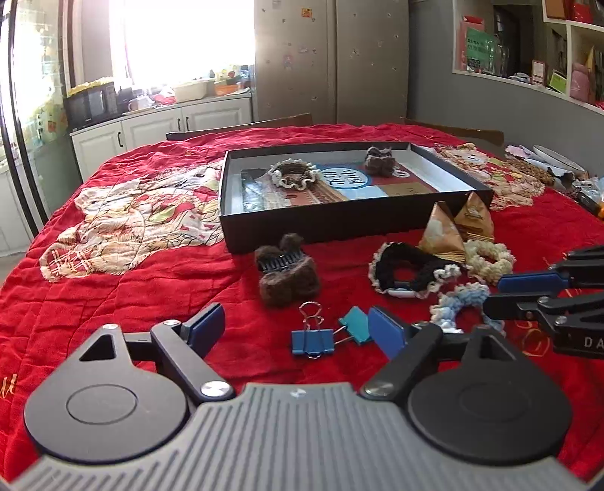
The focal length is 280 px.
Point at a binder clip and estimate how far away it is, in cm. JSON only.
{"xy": [309, 342], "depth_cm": 16.7}
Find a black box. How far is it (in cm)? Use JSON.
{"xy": [321, 222], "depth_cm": 25.6}
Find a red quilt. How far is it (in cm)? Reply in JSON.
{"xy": [261, 352], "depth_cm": 16.9}
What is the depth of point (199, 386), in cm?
6.0
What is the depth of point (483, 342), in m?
0.08
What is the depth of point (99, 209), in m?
0.35
